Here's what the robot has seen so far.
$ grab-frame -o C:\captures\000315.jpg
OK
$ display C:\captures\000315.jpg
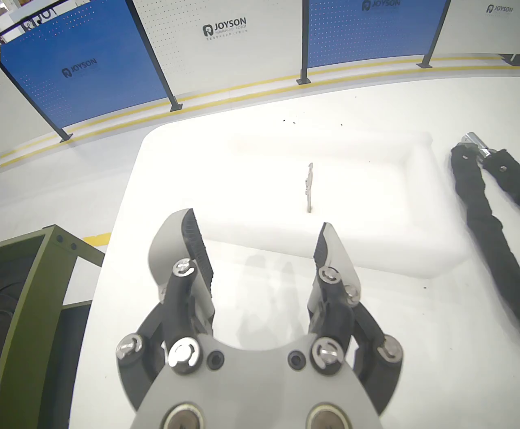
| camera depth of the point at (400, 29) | 1767mm |
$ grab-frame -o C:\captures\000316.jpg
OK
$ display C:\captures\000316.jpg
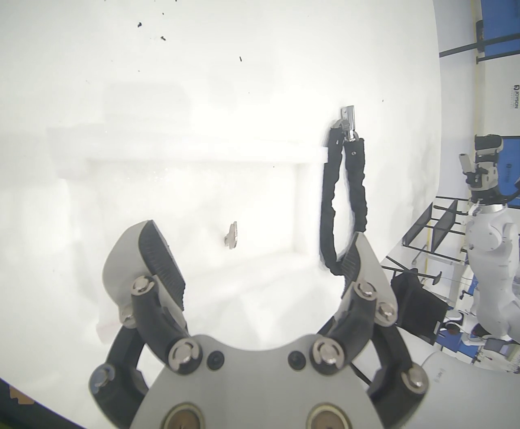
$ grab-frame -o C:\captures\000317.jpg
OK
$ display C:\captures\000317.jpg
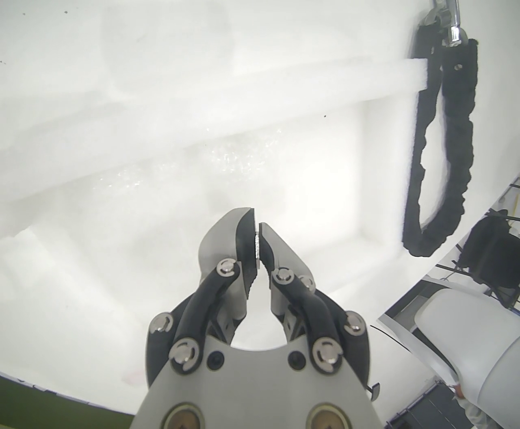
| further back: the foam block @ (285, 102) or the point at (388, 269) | the point at (388, 269) |
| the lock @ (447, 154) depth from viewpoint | 221mm |
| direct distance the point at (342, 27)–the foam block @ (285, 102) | 71mm |
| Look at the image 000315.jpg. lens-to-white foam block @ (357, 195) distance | 208mm |
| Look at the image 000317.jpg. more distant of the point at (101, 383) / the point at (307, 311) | the point at (101, 383) |
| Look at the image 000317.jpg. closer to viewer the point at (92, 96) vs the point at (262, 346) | the point at (92, 96) |
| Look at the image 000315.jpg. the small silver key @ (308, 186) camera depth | 219mm |
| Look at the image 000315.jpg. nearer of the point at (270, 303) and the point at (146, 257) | the point at (270, 303) |
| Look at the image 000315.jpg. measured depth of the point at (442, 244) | 139mm |
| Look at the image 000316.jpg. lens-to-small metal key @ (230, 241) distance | 217mm |
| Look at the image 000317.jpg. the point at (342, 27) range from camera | 128mm |
